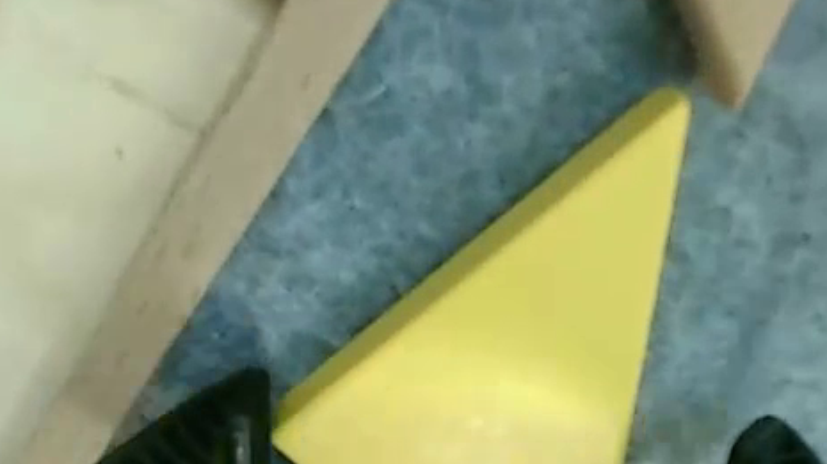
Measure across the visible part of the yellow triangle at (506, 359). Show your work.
True size ≈ 3.7 cm
Opposite edges: (361, 331), (639, 385)
Apparent size = √((639 - 361)² + (385 - 331)²) = 283 px
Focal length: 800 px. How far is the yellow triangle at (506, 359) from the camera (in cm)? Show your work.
Depth = focal length · true size / apparent size = 800 · 3.7 / 283 = 10.5 cm
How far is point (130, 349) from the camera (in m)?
0.105
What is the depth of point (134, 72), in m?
0.095
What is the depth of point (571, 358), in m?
0.105
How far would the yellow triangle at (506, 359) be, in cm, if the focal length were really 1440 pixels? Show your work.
Depth = focal length · true size / apparent size = 1440 · 3.7 / 283 = 18.8 cm
